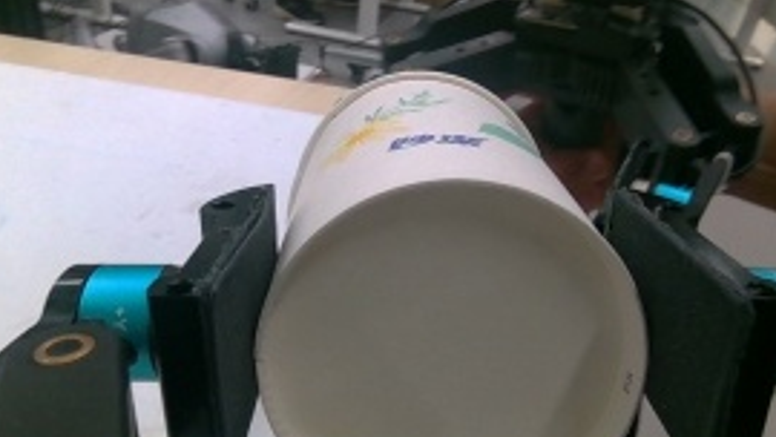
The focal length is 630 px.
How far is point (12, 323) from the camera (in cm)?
27.8
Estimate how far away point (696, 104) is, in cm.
19.6
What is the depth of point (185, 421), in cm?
7.9
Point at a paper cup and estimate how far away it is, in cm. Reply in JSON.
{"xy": [455, 343], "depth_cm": 8.6}
